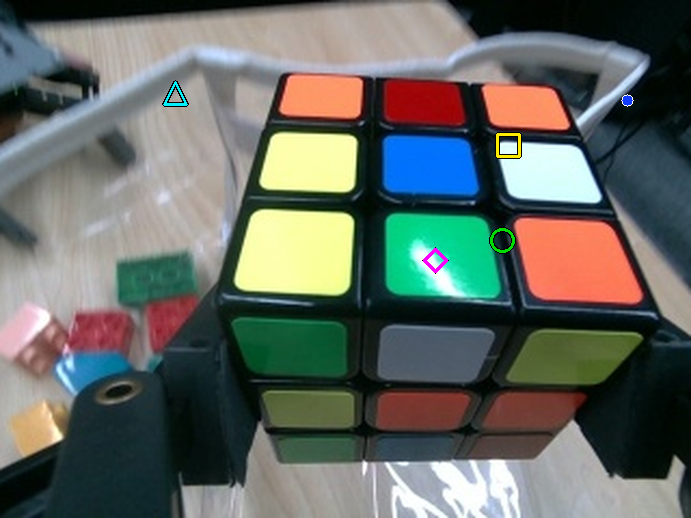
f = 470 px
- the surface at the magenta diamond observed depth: 69 mm
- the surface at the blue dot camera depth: 1500 mm
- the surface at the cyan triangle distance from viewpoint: 440 mm
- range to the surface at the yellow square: 82 mm
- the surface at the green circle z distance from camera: 71 mm
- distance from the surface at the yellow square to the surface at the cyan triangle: 424 mm
